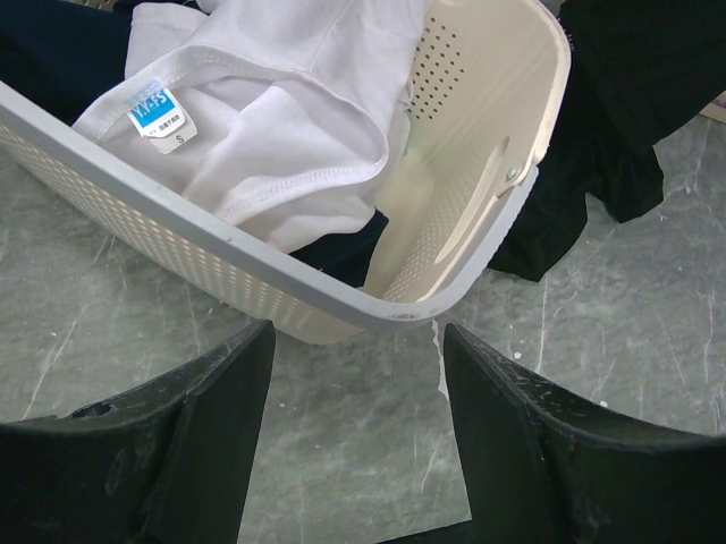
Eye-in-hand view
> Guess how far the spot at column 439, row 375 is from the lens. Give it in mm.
approximately 413 mm
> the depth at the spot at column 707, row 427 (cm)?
approximately 48.0 cm
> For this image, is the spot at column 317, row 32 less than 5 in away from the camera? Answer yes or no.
no
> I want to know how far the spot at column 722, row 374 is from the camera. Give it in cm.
approximately 50.7 cm
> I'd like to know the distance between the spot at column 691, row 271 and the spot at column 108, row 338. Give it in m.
approximately 0.640 m
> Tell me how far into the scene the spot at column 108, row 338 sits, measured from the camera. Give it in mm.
approximately 347 mm
